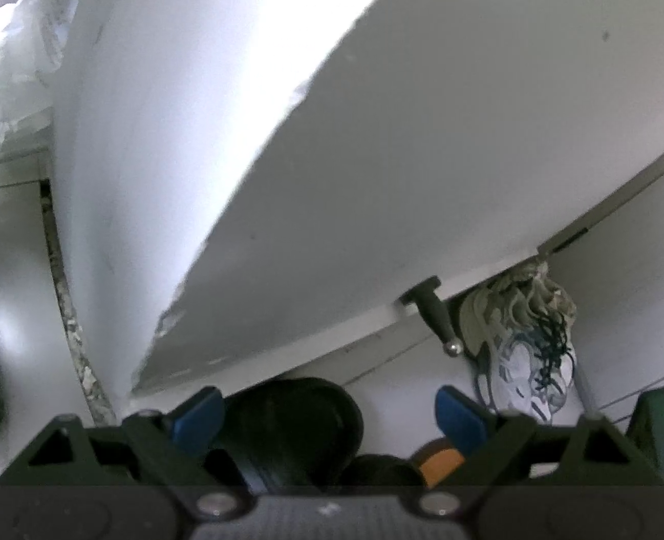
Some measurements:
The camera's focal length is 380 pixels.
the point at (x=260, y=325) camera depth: 19 centimeters
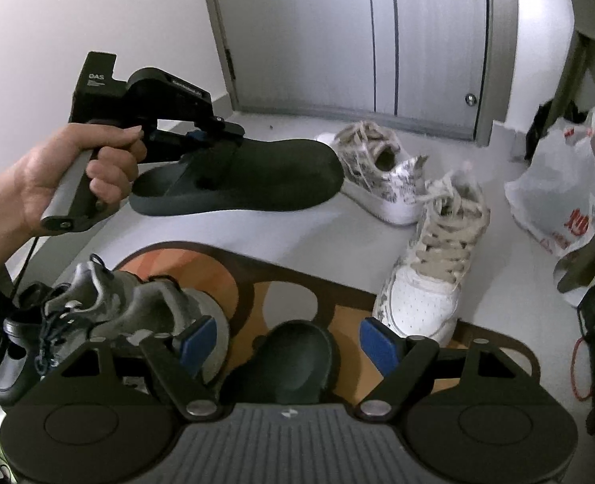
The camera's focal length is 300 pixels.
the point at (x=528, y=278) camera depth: 35 centimeters
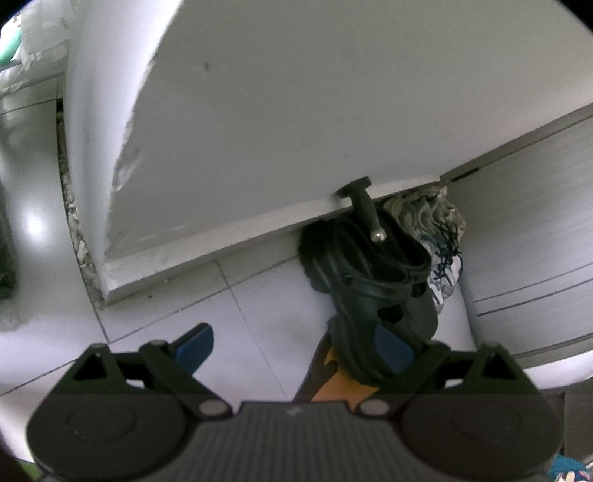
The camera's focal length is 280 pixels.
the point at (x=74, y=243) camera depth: 20 centimeters
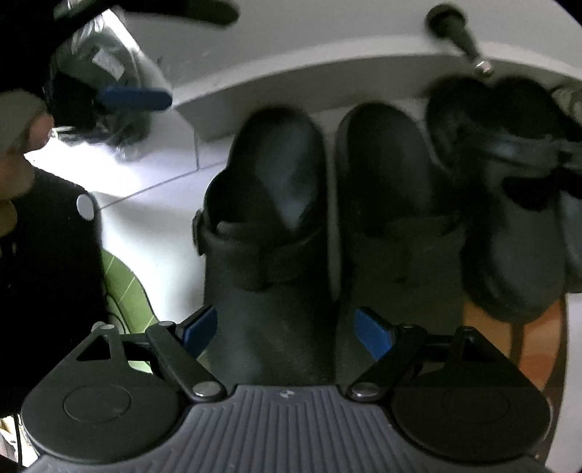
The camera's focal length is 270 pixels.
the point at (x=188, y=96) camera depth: 20 centimeters
